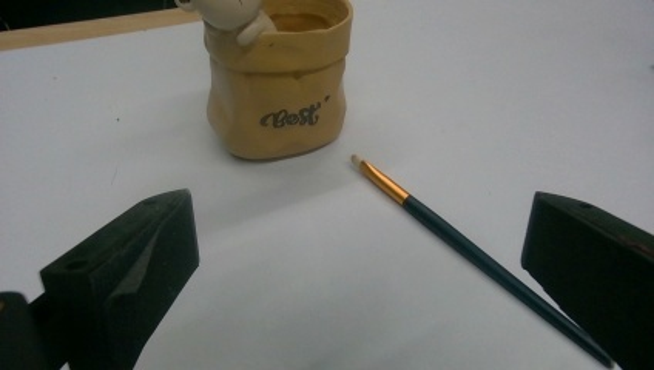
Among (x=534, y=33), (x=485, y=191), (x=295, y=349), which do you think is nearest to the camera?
(x=295, y=349)

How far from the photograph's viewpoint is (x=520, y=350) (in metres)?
0.133

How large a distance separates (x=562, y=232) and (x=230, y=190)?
151 mm

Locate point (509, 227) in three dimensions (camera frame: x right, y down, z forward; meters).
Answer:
(0.096, 0.022, 0.174)

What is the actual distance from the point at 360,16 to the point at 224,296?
31.9cm

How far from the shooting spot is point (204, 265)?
0.500ft

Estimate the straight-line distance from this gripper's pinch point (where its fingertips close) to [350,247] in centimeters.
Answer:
5.5

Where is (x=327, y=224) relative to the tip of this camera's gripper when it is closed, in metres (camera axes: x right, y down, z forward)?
(-0.010, 0.013, 0.058)

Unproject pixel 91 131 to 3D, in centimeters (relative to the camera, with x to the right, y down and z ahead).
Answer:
(-15.0, -3.4, 21.2)

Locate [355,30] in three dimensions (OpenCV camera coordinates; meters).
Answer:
(0.029, -0.154, 0.330)

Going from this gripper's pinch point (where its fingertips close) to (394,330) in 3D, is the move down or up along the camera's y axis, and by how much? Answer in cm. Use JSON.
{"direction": "down", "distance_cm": 5.3}

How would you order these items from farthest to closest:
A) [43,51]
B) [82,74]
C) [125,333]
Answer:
[43,51] → [82,74] → [125,333]

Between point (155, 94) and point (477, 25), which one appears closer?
point (155, 94)

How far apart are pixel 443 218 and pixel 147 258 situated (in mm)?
147

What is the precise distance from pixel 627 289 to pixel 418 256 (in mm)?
97

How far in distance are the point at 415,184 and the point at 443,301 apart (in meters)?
0.069

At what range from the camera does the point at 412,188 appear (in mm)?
190

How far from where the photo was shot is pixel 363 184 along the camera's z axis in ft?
0.626

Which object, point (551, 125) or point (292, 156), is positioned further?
point (551, 125)

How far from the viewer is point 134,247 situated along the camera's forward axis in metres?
0.064

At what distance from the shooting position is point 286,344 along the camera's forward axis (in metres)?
0.131

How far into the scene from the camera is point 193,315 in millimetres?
137

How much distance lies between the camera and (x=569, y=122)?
0.240 m

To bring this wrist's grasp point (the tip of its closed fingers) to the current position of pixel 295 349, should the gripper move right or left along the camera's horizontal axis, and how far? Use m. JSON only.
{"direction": "left", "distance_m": 0.023}

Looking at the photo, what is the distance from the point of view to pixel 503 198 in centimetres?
18.8

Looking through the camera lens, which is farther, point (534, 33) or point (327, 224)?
point (534, 33)
